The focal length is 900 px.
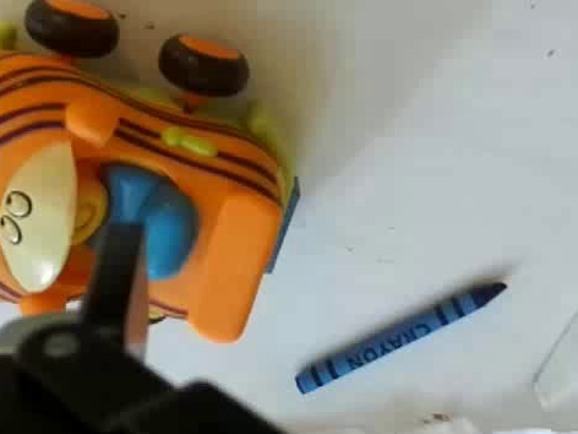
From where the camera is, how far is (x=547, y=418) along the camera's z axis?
0.364 metres

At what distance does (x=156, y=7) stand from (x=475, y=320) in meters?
0.164

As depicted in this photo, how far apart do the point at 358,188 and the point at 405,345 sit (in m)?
0.068

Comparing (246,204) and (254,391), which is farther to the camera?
(254,391)

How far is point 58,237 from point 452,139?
5.45 inches

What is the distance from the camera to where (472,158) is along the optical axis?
0.314 meters

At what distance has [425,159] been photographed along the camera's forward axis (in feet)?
1.026

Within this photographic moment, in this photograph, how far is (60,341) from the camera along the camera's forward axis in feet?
0.375

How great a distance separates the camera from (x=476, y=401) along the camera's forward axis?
36.0 cm

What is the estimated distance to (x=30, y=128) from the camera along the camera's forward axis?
244 millimetres

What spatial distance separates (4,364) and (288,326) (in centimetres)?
22.7

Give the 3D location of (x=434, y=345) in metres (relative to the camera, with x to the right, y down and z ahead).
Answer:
(0.054, 0.047, 0.347)

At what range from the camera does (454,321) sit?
336 millimetres

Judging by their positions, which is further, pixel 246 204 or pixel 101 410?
pixel 246 204

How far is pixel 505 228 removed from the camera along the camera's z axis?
0.326 meters

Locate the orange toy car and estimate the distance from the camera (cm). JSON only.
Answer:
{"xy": [94, 177], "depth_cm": 25.8}

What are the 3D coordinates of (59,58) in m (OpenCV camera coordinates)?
(-0.073, -0.050, 0.277)

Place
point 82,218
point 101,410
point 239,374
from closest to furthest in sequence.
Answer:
1. point 101,410
2. point 82,218
3. point 239,374
